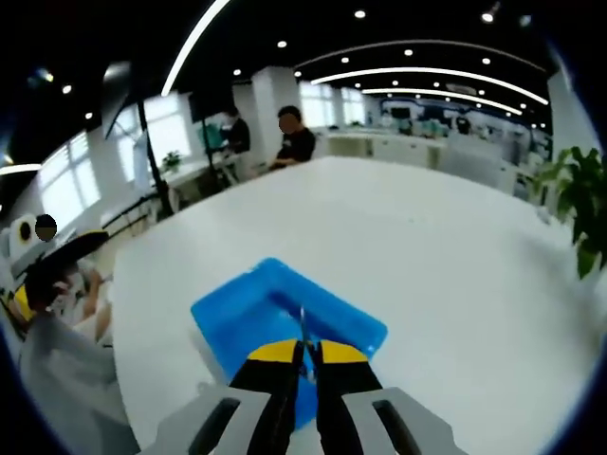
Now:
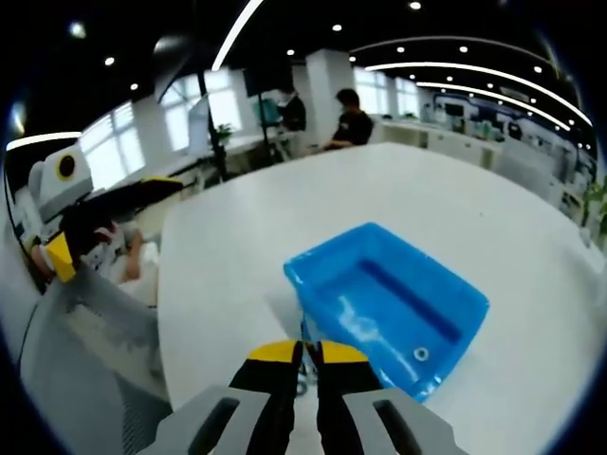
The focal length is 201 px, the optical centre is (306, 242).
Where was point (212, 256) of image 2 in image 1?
[153, 297]
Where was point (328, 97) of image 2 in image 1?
[273, 114]
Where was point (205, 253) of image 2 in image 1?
[147, 295]
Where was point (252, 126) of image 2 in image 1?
[200, 151]
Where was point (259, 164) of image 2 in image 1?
[208, 190]
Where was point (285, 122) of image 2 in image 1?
[230, 146]
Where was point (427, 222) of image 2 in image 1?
[348, 241]
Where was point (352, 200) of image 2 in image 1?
[275, 228]
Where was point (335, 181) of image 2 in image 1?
[263, 208]
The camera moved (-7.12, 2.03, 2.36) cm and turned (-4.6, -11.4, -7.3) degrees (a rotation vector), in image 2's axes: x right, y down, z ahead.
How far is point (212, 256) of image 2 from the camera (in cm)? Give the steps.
In image 1: (153, 297)
Lens distortion: too large to triangulate
Depth by eye ≈ 31.4 cm
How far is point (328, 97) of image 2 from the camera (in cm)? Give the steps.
In image 1: (273, 114)
Lens distortion: too large to triangulate
Depth by eye ≈ 290.7 cm
